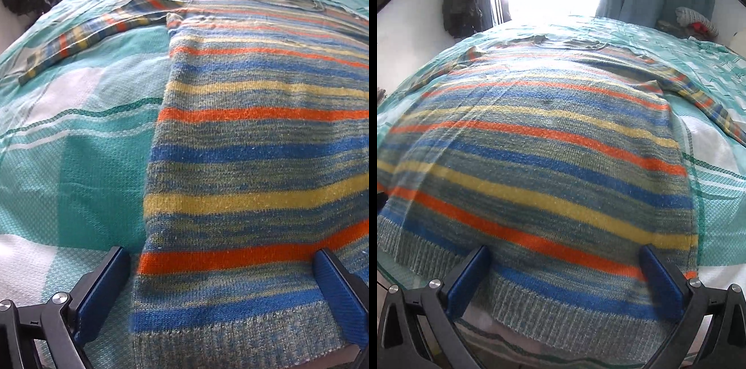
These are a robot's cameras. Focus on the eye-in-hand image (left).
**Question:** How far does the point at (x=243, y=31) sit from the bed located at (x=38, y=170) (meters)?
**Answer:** 0.235

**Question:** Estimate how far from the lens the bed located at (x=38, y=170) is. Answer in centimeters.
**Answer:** 13.0

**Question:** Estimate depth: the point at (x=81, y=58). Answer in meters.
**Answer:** 0.226

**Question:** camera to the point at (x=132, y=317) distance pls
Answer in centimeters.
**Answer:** 8.1

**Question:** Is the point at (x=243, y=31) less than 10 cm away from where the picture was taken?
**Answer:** no

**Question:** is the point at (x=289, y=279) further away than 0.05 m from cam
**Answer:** yes

